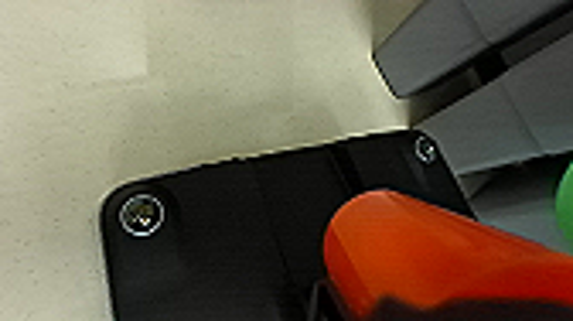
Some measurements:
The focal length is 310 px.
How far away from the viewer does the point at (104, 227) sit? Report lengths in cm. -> It's about 41.7 cm away.
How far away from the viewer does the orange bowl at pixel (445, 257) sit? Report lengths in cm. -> It's about 11.7 cm away.
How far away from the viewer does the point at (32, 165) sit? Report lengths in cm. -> It's about 65.9 cm away.
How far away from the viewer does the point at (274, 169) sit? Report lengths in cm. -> It's about 56.7 cm away.
